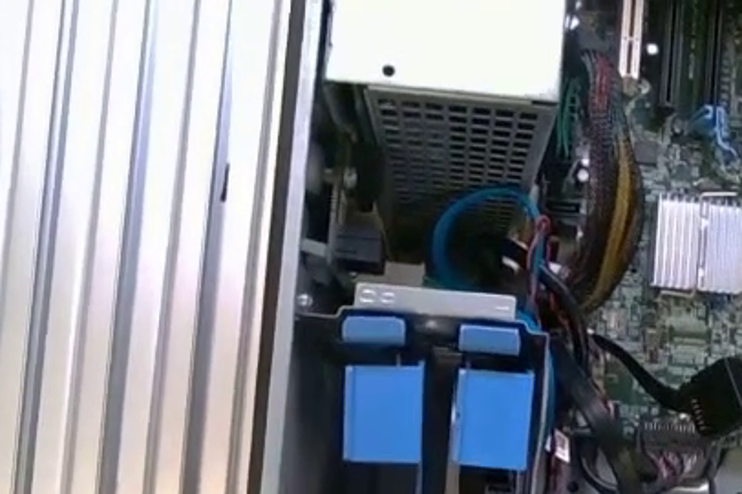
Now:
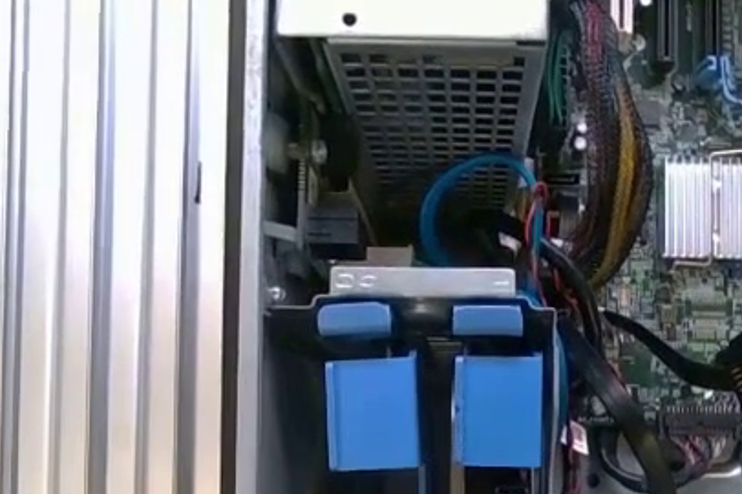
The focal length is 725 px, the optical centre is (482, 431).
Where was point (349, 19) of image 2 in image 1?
[389, 70]
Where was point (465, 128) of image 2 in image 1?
[480, 164]
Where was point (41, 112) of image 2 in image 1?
[81, 104]
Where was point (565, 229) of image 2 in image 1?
[563, 254]
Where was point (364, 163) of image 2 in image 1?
[387, 186]
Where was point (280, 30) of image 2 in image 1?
[327, 75]
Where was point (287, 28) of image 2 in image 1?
[334, 74]
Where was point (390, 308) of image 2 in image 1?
[405, 322]
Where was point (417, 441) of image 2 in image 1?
[420, 441]
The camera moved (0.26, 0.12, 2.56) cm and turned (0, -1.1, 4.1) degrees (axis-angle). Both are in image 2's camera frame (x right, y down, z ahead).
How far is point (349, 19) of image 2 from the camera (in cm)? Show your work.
Match in image 1: (389, 70)
Lens distortion: small
Without the rotation = (389, 70) rotated by (0, 1.1, -4.1) degrees = (378, 78)
Parallax in y = 78 − 19 = 59 px
Pixels from centre = 78 − 431 = -353 px
Depth = (focal length × move down − pixels from centre × move ahead) / parallax = (725 × 0.12 − (-353) × 2.56) / 59 = (87 − (-903.68)) / 59 = 990.68 / 59 = 16.8 cm
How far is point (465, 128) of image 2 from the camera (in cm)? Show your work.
Match in image 1: (480, 164)
Lens distortion: small
Without the rotation = (480, 164) rotated by (0, 1.1, -4.1) degrees = (475, 164)
Parallax in y = 164 − 128 = 36 px
Pixels from centre = 164 − 431 = -267 px
Depth = (focal length × move down − pixels from centre × move ahead) / parallax = (725 × 0.12 − (-267) × 2.56) / 36 = (87 − (-683.52)) / 36 = 770.52 / 36 = 21.4 cm
